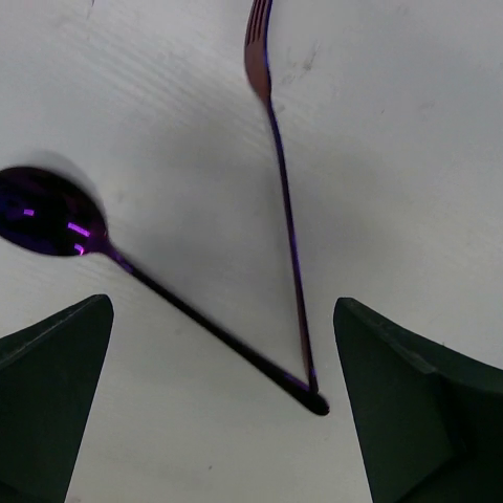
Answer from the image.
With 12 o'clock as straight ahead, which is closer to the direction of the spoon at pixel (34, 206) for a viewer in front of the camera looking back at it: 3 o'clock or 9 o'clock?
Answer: 3 o'clock.
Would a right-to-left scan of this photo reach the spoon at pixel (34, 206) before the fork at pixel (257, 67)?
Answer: No.
